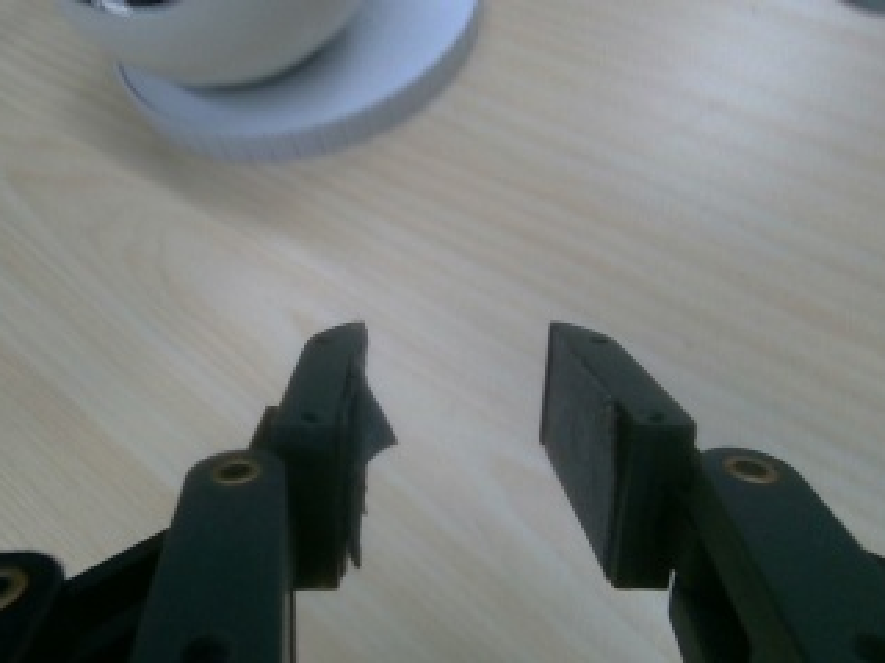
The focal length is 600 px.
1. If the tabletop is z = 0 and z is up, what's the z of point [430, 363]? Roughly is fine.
Roughly 0 cm.
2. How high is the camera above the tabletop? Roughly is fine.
Roughly 18 cm.
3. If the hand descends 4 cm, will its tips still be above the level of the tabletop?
Yes.
